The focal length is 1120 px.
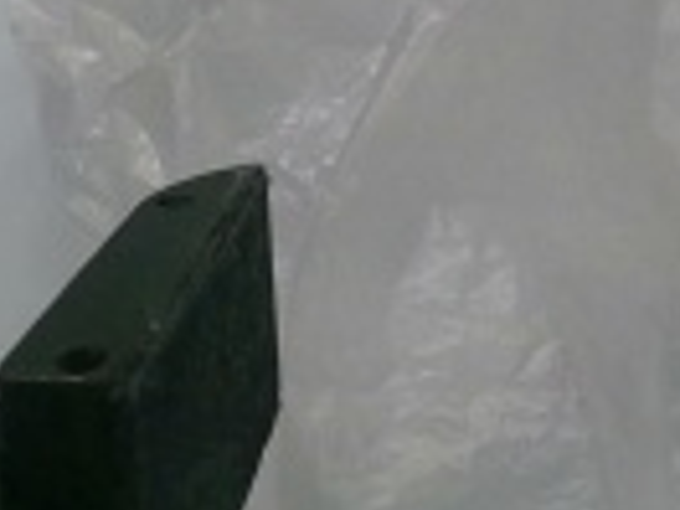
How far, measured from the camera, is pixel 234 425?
92 millimetres

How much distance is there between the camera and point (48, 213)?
208mm

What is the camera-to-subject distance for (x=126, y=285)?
0.083m

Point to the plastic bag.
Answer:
(605, 79)

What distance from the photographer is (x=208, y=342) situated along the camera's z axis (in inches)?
3.36

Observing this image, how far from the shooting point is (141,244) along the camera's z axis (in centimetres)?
8.9

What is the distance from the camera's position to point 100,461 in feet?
0.231

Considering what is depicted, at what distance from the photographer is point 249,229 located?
9.7 cm
